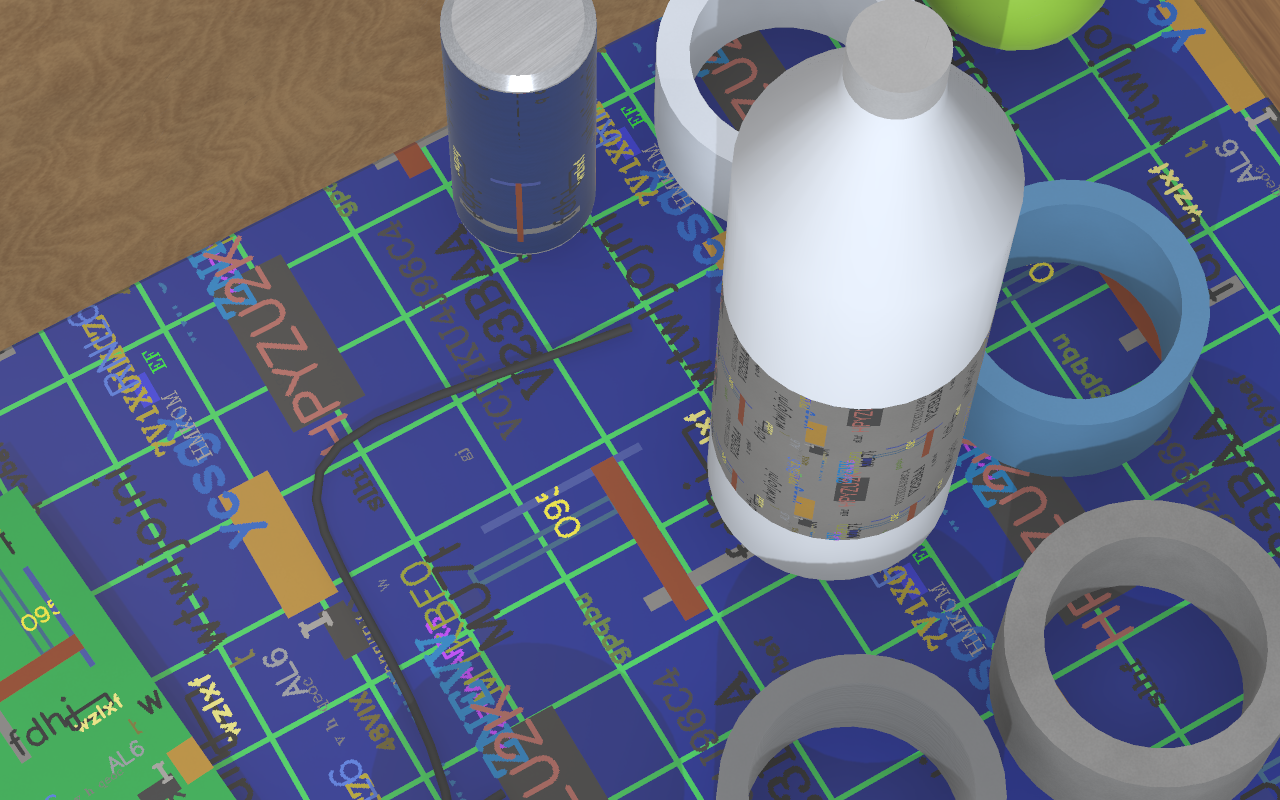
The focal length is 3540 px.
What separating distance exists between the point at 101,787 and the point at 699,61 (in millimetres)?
353

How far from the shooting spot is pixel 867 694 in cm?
120.2

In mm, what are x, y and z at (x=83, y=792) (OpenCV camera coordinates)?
(-190, 134, 1206)

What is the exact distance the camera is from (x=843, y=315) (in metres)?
1.053

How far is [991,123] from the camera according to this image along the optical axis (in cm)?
104.4

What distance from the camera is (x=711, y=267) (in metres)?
1.305

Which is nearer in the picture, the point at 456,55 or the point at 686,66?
the point at 456,55

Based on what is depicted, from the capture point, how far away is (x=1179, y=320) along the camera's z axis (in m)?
1.253

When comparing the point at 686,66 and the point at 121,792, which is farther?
the point at 686,66

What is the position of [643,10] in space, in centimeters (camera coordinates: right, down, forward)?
(0.2, -22.2, 201.7)

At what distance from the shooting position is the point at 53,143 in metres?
1.787

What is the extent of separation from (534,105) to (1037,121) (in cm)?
23.0

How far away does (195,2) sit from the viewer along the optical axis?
68.70 inches

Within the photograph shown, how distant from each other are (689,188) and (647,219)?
0.019 meters

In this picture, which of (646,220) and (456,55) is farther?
(646,220)

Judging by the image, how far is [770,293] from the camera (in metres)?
1.068

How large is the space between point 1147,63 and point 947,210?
0.338 m

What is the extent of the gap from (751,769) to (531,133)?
230 mm

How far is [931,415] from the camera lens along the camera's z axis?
1137 mm

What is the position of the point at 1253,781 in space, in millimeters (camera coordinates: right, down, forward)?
(213, 133, 1230)

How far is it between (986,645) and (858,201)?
275 millimetres
